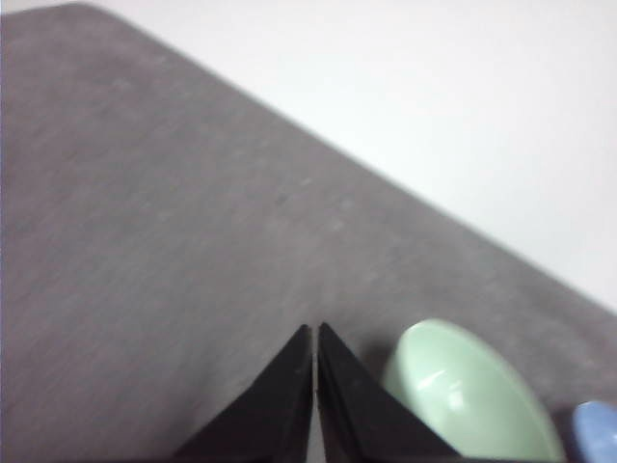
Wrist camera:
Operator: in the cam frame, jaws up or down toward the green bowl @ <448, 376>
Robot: Go down.
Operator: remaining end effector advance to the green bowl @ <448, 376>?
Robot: 19.0 cm in the pointing direction.
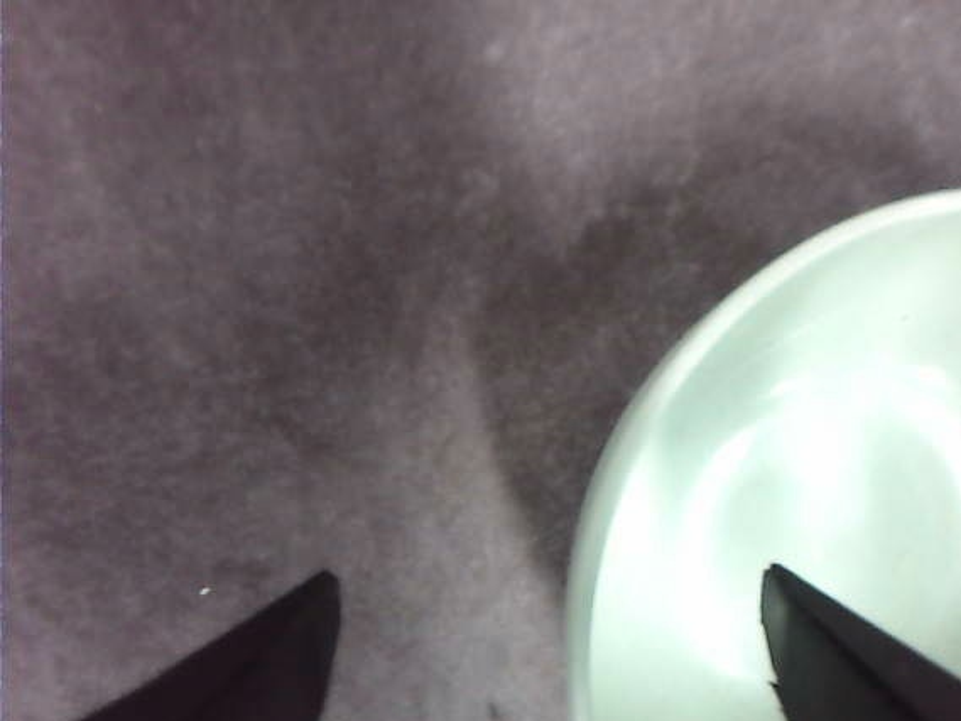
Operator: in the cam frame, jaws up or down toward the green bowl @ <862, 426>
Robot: Go up.
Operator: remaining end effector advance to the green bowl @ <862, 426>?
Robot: 4.5 cm in the pointing direction.
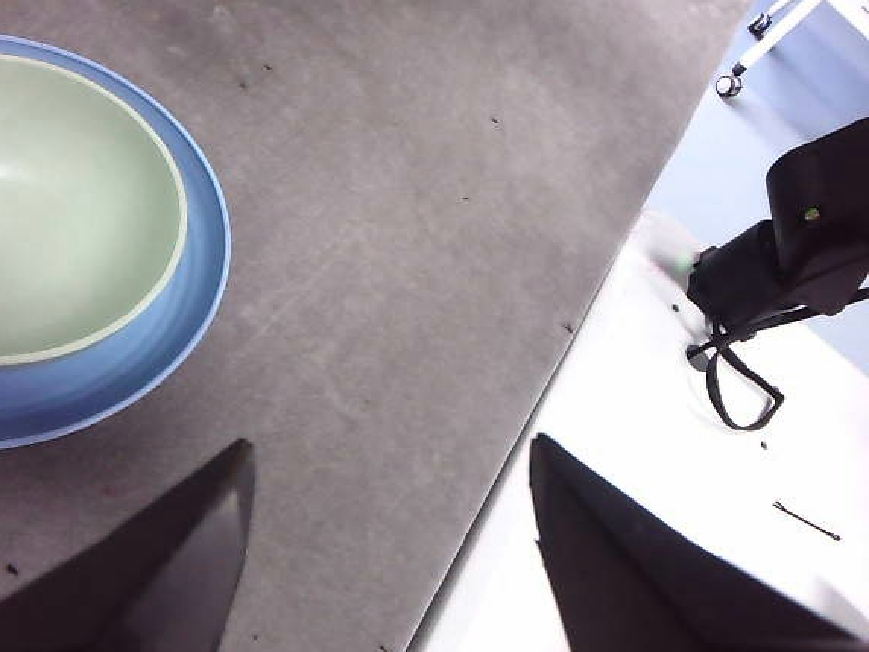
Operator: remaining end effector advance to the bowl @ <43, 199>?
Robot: 20.6 cm in the pointing direction.
